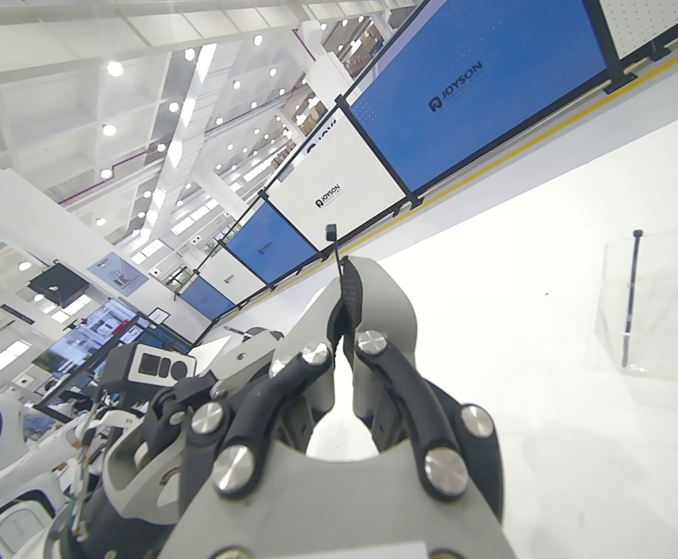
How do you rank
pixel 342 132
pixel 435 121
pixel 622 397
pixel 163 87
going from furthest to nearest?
pixel 163 87 → pixel 342 132 → pixel 435 121 → pixel 622 397

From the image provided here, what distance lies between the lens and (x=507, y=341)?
0.839 feet

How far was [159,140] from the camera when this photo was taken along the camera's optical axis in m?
6.189

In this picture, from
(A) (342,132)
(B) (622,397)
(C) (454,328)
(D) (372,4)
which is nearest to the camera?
(B) (622,397)

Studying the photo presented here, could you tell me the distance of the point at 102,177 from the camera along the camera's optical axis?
5.879m

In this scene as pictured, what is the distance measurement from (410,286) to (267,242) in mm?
3197

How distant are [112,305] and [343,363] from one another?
17.696ft

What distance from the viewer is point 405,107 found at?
6.619 ft

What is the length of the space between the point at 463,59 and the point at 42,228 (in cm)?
623.9

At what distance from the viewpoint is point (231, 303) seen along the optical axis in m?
4.597

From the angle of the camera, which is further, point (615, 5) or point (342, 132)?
point (342, 132)

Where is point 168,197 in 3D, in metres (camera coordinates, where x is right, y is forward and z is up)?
(-3.902, 6.495, 1.913)

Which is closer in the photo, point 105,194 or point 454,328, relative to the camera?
point 454,328

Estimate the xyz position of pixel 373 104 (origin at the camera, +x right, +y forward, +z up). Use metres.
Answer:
(0.283, 2.087, 1.335)

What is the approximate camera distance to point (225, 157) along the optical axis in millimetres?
6453

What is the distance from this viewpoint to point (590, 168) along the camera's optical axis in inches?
13.11

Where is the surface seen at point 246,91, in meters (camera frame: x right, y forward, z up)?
(-2.091, 6.436, 4.359)

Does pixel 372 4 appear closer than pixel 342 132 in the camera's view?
No

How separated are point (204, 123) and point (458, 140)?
6180 millimetres

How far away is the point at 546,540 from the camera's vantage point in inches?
5.99

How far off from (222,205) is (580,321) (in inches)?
284.98

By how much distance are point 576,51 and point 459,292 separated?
213.1cm

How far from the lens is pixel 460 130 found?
1990 millimetres
